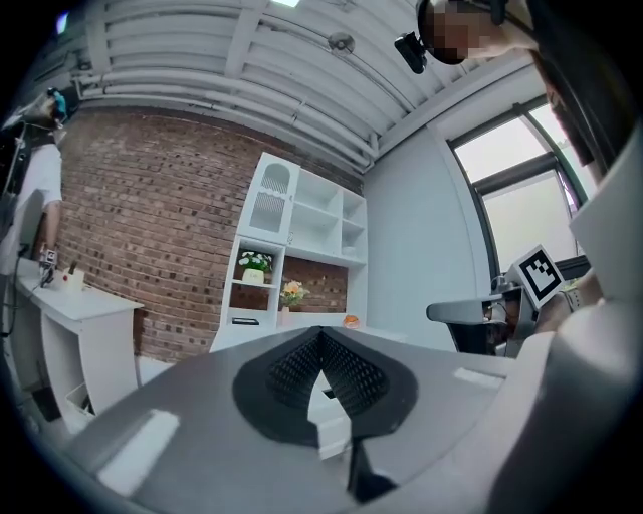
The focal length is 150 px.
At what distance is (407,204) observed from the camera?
52.06 inches

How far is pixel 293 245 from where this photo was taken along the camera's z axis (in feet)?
3.13

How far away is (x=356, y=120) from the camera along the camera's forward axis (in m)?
1.50

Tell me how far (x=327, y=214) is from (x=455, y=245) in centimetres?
100.5

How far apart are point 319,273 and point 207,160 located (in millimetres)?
1424

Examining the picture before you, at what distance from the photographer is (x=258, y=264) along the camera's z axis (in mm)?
848

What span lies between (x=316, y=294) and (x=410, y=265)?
852mm

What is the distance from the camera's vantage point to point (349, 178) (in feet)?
6.18

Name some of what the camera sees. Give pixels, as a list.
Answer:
- desk (374, 333)

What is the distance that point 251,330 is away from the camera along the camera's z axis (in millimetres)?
686

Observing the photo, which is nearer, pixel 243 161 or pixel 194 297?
pixel 194 297

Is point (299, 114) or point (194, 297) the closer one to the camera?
point (194, 297)

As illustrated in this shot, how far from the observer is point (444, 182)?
1.02 metres

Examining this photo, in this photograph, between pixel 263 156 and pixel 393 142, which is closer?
pixel 263 156

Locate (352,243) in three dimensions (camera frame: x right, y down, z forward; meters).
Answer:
(0.287, -0.098, 1.400)

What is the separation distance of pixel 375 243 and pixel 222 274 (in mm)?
1443

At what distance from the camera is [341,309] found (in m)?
1.42

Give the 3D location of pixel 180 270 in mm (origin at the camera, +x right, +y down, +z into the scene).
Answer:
(-953, 113, 801)
